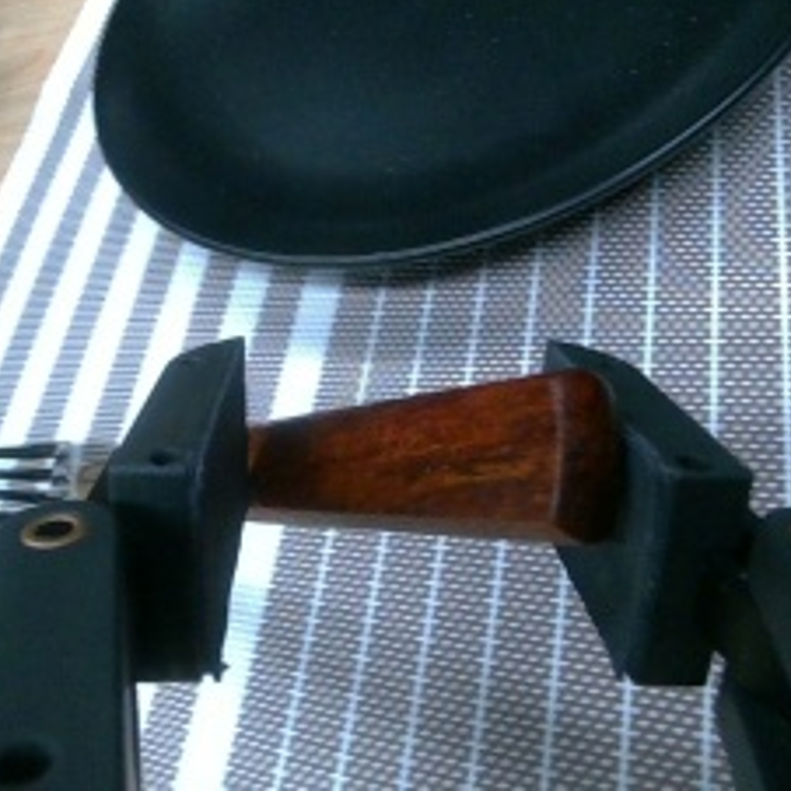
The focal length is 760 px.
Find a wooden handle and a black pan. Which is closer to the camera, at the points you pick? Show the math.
Wooden handle: at (484, 460), depth ~ 8.3 cm
Black pan: at (372, 106), depth ~ 21.4 cm
Comparison: 8.3 < 21.4
Closer to the camera: wooden handle
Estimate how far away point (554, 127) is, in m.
0.184
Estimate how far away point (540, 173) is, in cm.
17.1
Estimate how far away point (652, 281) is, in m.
0.168
